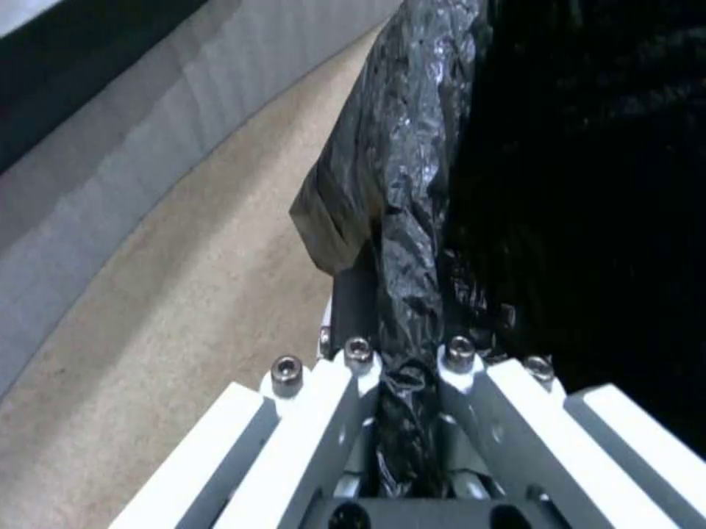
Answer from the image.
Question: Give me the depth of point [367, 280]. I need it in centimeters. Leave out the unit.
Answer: 12

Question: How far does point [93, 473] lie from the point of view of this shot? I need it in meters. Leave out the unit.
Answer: 0.38

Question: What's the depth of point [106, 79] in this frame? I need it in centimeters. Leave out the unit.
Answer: 35

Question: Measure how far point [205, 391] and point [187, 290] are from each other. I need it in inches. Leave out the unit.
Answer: 4

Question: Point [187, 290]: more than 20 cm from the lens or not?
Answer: Yes

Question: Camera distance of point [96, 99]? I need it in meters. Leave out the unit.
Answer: 0.40

